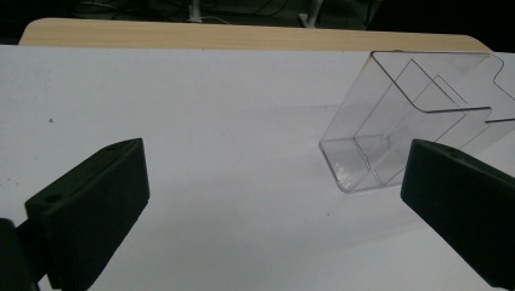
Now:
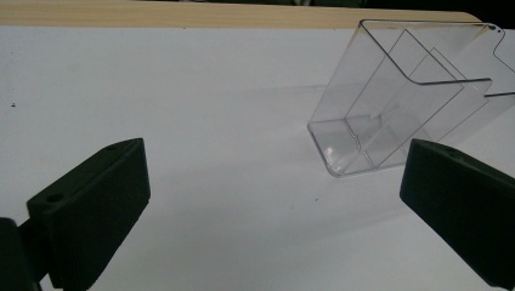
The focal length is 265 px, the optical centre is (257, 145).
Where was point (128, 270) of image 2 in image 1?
[154, 276]
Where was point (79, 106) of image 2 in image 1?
[108, 121]
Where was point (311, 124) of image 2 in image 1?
[322, 142]
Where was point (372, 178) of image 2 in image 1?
[380, 195]
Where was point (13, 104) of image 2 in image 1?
[51, 120]
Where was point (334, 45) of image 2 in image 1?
[343, 67]
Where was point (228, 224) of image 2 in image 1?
[246, 236]
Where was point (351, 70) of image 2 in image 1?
[362, 96]
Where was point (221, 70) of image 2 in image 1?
[238, 90]
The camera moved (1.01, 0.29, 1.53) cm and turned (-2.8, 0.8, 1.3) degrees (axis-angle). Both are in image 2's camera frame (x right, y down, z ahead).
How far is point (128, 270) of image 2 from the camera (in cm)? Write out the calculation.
In image 1: (154, 276)
Lens distortion: small
With the camera's turn undone = (154, 276) rotated by (2.8, -0.8, -1.3) degrees = (155, 263)
Parallax in x = 155 - 128 = 27 px
Pixels from centre = 155 - 257 = -102 px
Depth = (focal length * move right - pixels from centre * move ahead) / parallax = (265 * 1.01 - (-102) * 1.53) / 27 = (267.65 - (-156.06)) / 27 = 423.71 / 27 = 15.7 cm
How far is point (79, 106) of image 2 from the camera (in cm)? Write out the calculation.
In image 1: (108, 121)
Lens distortion: small
With the camera's turn undone = (108, 121) rotated by (2.8, -0.8, -1.3) degrees = (102, 111)
Parallax in x = 102 - 79 = 23 px
Pixels from centre = 102 - 257 = -155 px
Depth = (focal length * move right - pixels from centre * move ahead) / parallax = (265 * 1.01 - (-155) * 1.53) / 23 = (267.65 - (-237.15)) / 23 = 504.8 / 23 = 21.9 cm
